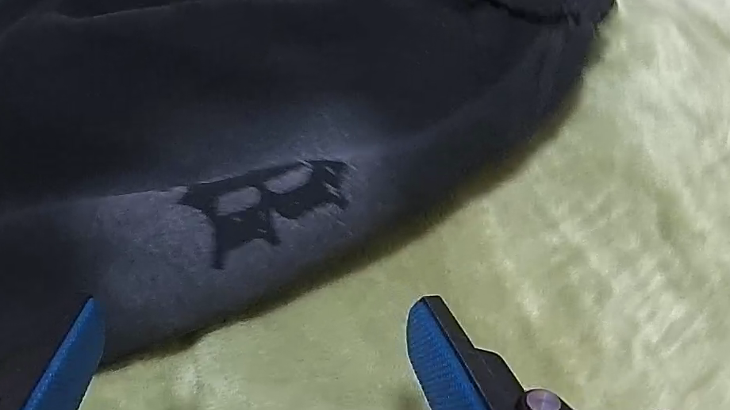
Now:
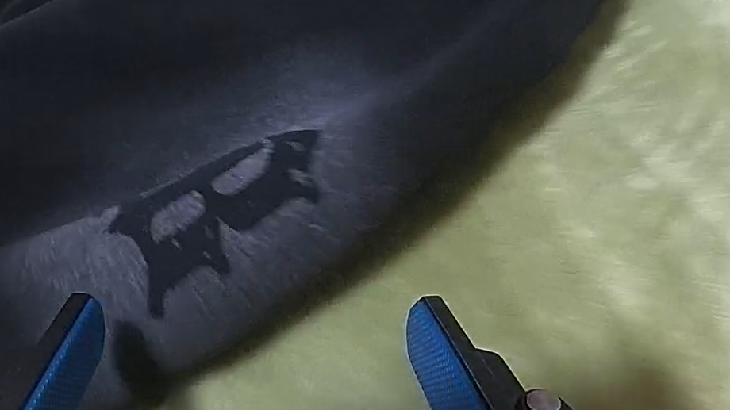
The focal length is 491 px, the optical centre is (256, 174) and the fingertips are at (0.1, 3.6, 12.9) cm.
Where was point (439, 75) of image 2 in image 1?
[430, 142]
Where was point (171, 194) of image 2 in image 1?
[230, 185]
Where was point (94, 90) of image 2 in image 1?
[161, 92]
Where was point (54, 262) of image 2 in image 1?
[126, 219]
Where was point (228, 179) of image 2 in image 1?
[276, 182]
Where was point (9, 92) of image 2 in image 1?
[85, 73]
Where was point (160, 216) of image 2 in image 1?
[224, 199]
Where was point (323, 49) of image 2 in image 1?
[344, 104]
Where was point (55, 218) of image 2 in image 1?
[121, 186]
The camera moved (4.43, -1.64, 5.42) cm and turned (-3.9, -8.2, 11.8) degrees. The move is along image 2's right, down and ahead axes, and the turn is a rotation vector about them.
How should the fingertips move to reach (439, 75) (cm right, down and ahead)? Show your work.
In image 1: (430, 142)
Lens distortion: small
With the camera's turn undone = (430, 142) rotated by (3.9, 8.2, -11.8) degrees = (501, 60)
Parallax in x = 501 − 439 = 62 px
Pixels from centre = 501 − 256 = 245 px
Depth = (focal length × move right − pixels from centre × move ahead) / parallax = (491 × 4.43 − 245 × 5.42) / 62 = (2175.13 − 1327.9) / 62 = 847.23 / 62 = 13.7 cm
Right of the camera ≈ 5.5 cm
Down from the camera ≈ -2.9 cm
Offset = (right, down, depth) − fingertips = (5.5, -2.9, 13.7) − (0.1, 3.6, 12.9) = (5.4, -6.5, 0.8) cm
Between the fingers? no
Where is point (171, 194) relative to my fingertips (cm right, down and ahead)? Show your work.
In image 1: (230, 185)
Lens distortion: small
With the camera's turn undone = (230, 185) rotated by (3.9, 8.2, -11.8) degrees = (299, 150)
Parallax in x = 299 − 171 = 128 px
Pixels from centre = 299 − 256 = 43 px
Depth = (focal length × move right − pixels from centre × move ahead) / parallax = (491 × 4.43 − 43 × 5.42) / 128 = (2175.13 − 233.06) / 128 = 1942.07 / 128 = 15.2 cm
Right of the camera = (x − centre x) × depth / focal length = (171 − 256) × 15.2 / 491 = -2.6 cm
Down from the camera = (y − centre y) × depth / focal length = (194 − 174) × 15.2 / 491 = 0.6 cm
Offset = (right, down, depth) − fingertips = (-2.6, 0.6, 15.2) − (0.1, 3.6, 12.9) = (-2.7, -3.0, 2.3) cm
Between the fingers? no
